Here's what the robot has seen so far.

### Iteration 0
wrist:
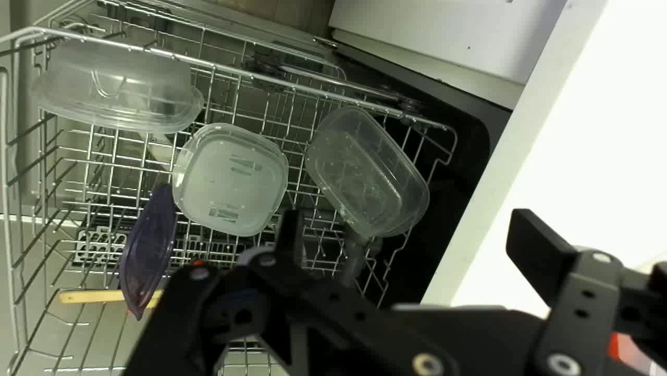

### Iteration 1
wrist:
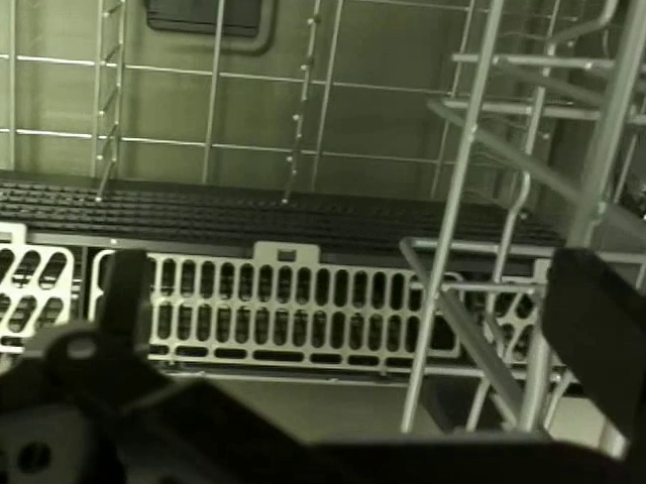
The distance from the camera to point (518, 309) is 51.1 cm.
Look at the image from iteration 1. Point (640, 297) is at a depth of 14.5 cm.
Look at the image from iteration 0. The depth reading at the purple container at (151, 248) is 51.8 cm.
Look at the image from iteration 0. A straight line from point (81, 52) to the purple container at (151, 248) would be 25.1 cm long.
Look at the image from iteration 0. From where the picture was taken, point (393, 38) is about 66.2 cm away.
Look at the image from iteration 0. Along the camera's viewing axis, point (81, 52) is 40.8 cm out.
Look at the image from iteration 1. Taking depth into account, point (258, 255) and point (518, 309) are 17.6 cm apart.
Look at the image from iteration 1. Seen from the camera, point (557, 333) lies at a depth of 16.7 cm.
